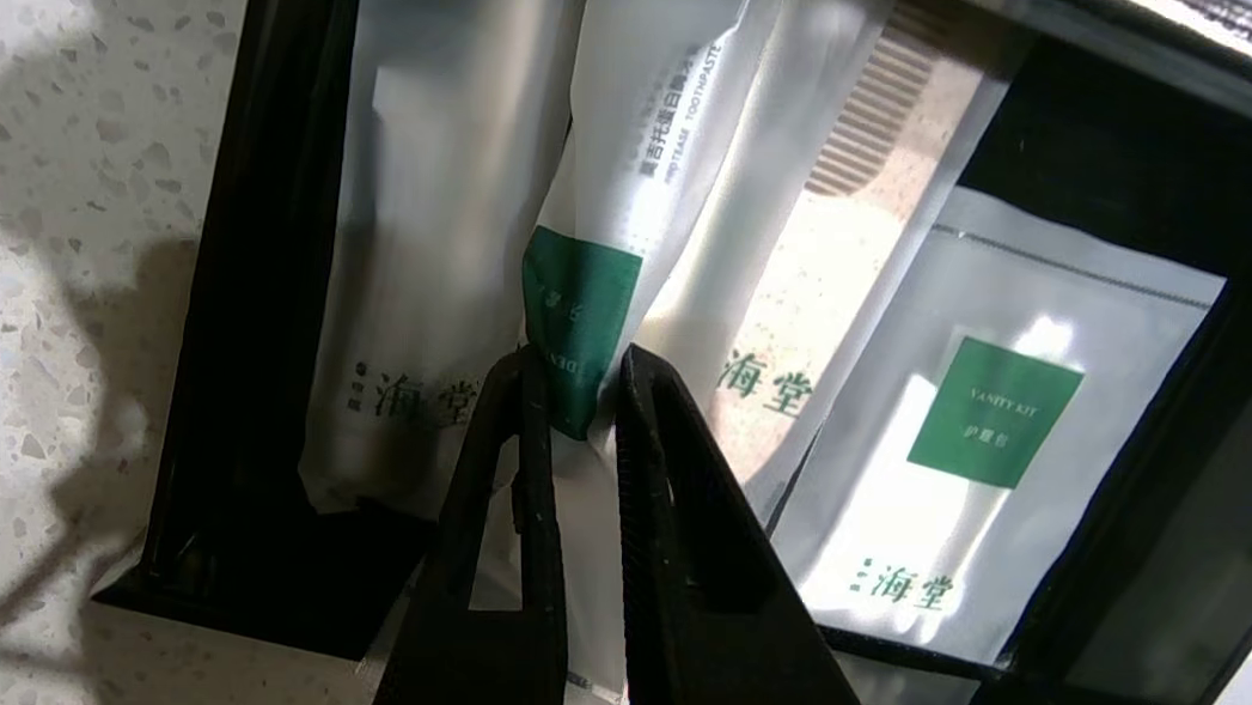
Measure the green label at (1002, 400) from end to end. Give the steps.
Real size ≈ 2.8 cm
Opposite edges: (967, 478), (1023, 355)
Apparent size = √((1023 - 967)² + (478 - 355)²) = 135 px
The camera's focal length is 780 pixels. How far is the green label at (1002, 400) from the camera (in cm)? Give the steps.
Distance from the camera = focal length · real size / apparent size = 780 · 2.8 / 135 = 16.2 cm
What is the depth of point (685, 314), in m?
0.151
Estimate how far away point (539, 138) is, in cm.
13.2
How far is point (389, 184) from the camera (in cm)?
13.4
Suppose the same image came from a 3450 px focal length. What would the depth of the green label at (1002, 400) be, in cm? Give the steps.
Distance from the camera = focal length · real size / apparent size = 3450 · 2.8 / 135 = 71.6 cm
